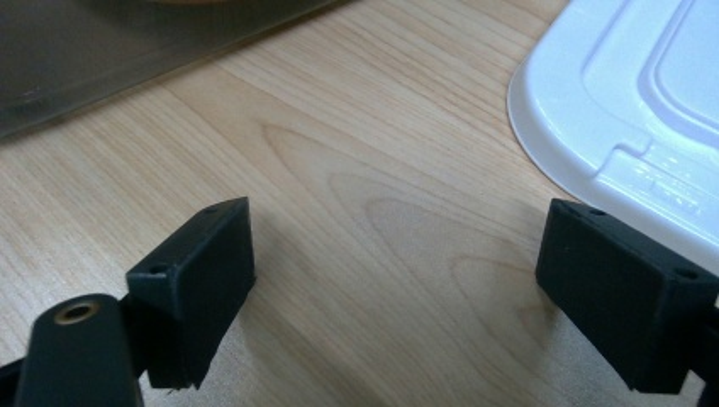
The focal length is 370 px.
> Say the depth of point 299,255.
1. 10.4 cm
2. 6.1 cm
3. 3.5 cm
1. 10.4 cm
> Distance of point 691,58 from the lens?
1. 12.9 cm
2. 6.5 cm
3. 3.3 cm
1. 12.9 cm
> Looking at this photo, what's the depth of point 379,202?
1. 22.8 cm
2. 11.2 cm
2. 11.2 cm
> point 582,43 further than 30 cm from cam
1. Yes
2. No
2. No
> Depth-wise, how much farther is point 363,129 than point 480,372?
1. 1.8 cm
2. 3.5 cm
3. 0.5 cm
4. 0.9 cm
2. 3.5 cm
> Tell me the distance between the camera and point 428,168.
1. 11.7 cm
2. 44.9 cm
3. 23.0 cm
4. 6.0 cm
1. 11.7 cm
